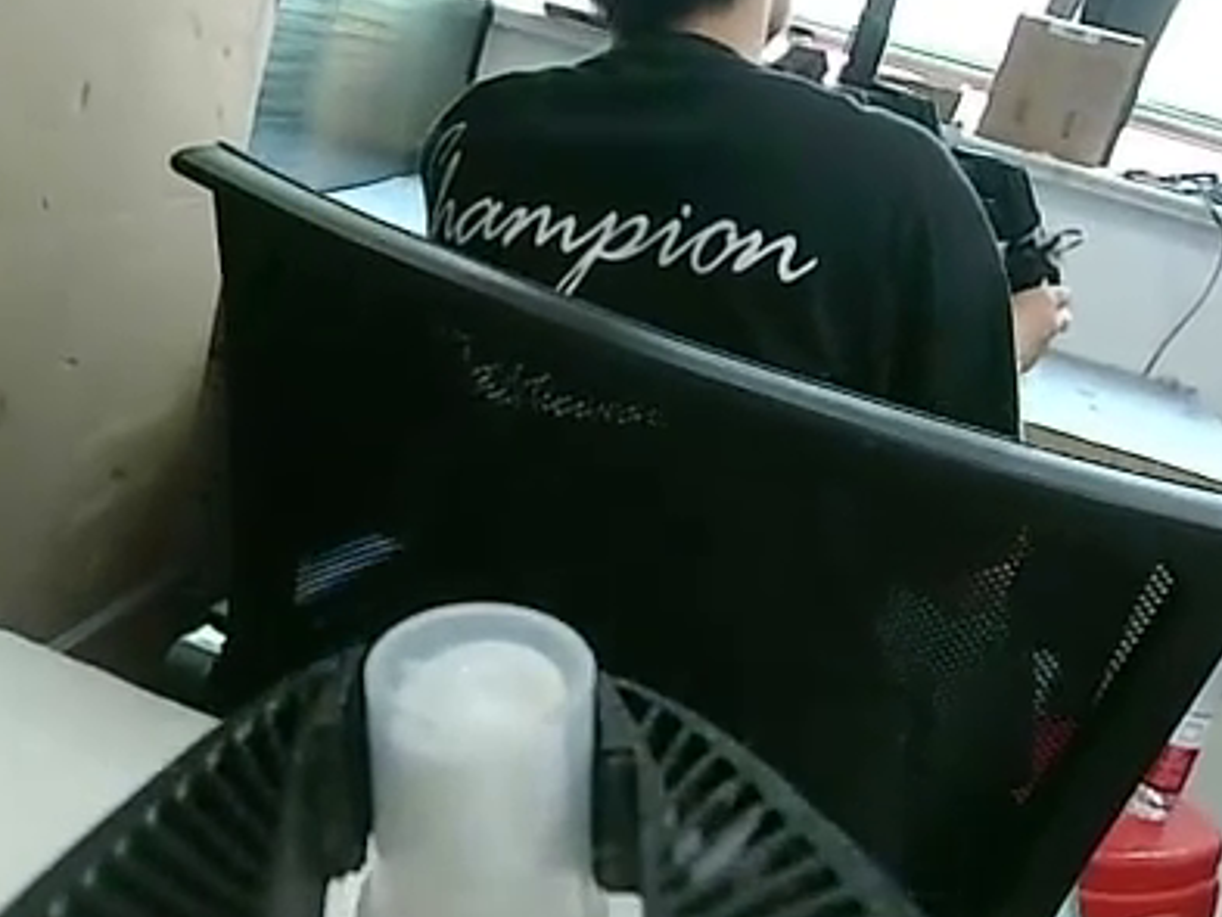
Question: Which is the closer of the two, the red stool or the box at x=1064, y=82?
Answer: red stool

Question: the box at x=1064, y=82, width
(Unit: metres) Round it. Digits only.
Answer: 0.2

